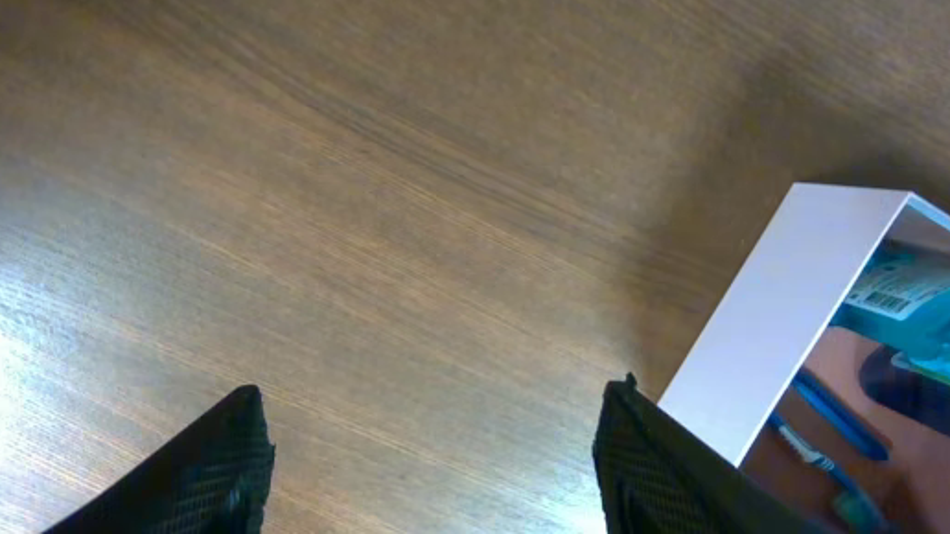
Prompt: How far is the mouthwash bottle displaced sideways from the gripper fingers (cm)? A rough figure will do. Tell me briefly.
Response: 26 centimetres to the right or so.

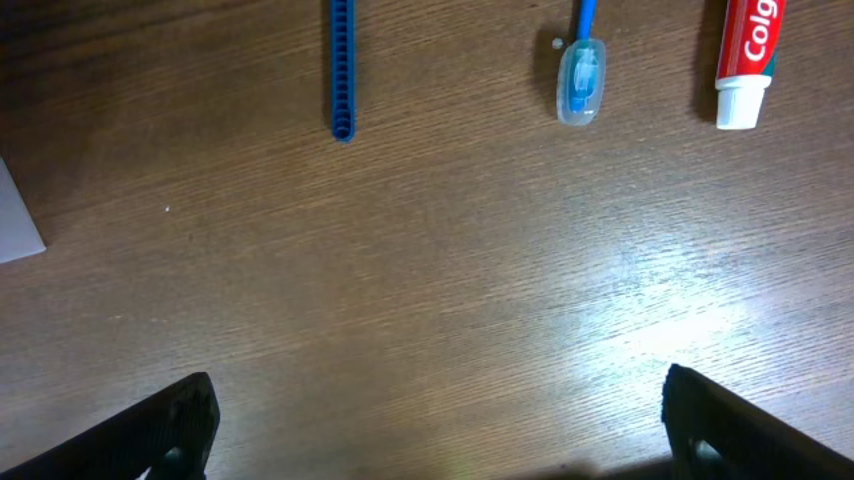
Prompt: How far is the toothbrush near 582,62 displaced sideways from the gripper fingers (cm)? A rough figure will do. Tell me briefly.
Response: 7 centimetres to the right or so.

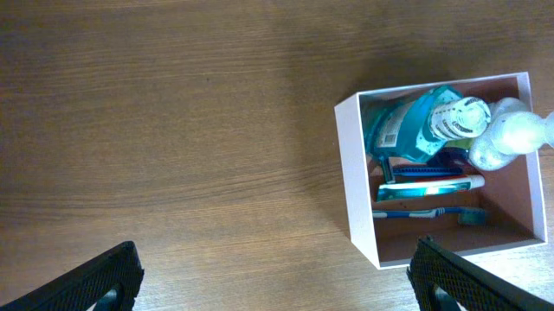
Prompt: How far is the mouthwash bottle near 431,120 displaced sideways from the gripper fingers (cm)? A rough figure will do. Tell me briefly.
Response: 14 centimetres to the right or so.

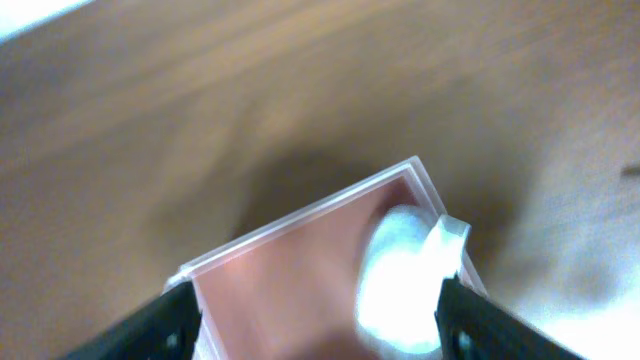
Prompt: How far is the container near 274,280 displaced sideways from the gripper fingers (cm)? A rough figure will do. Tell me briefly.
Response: 5 centimetres to the left or so.

